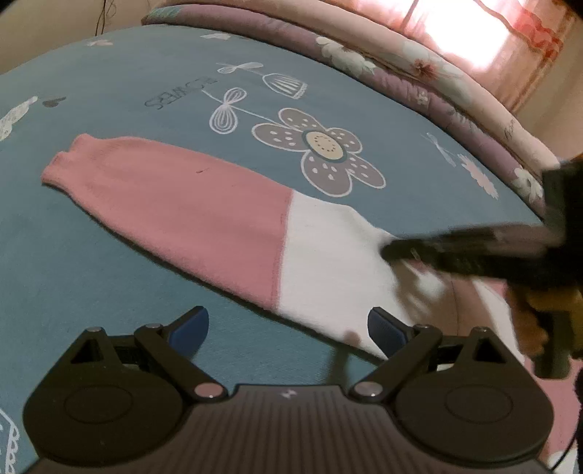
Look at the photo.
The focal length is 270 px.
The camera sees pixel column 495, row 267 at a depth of 14.7 cm.
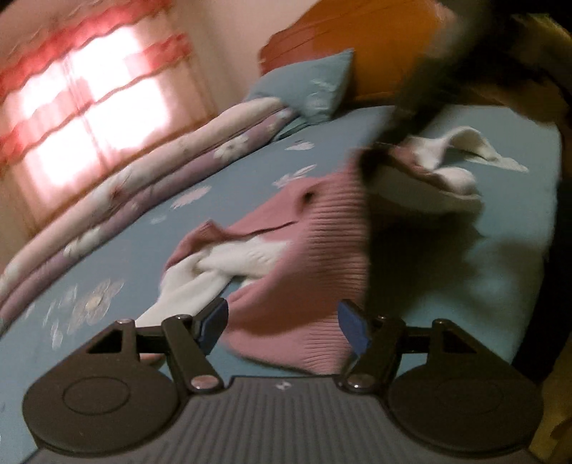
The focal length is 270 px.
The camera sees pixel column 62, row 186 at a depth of 170.5 cm.
